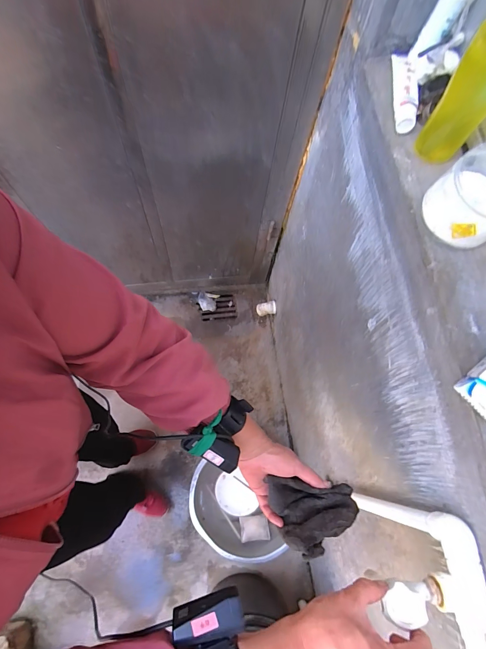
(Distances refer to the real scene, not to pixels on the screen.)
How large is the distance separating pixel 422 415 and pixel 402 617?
25.1cm

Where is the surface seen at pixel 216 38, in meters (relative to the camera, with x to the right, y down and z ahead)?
(-0.065, -0.544, 0.689)

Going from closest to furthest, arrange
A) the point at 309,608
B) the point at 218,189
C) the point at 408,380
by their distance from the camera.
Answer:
the point at 309,608, the point at 408,380, the point at 218,189

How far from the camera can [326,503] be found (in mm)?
433

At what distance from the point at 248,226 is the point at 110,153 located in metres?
0.487

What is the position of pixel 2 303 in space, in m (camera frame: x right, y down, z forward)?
(-0.157, -0.012, 0.190)

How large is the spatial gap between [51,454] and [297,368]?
978 mm

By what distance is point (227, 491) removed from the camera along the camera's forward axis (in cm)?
115.4

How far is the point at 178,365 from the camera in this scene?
1.168 ft

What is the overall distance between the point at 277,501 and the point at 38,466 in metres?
0.331

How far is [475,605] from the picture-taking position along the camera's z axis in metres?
0.354

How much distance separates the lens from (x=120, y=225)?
1038 mm

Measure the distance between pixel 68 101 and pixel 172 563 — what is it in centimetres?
144.6

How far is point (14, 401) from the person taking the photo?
8.13 inches

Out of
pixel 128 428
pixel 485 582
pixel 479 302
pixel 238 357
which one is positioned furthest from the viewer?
pixel 238 357

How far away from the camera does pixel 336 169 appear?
0.755 meters

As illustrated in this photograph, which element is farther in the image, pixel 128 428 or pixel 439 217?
pixel 128 428

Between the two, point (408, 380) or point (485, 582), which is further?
point (408, 380)

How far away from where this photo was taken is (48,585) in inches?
40.06

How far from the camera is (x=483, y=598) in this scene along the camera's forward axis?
13.97 inches

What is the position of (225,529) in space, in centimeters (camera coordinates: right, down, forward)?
(-7.7, 77.9, 110.0)

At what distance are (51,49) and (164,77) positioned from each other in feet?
0.696

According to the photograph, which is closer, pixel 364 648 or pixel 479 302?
pixel 364 648
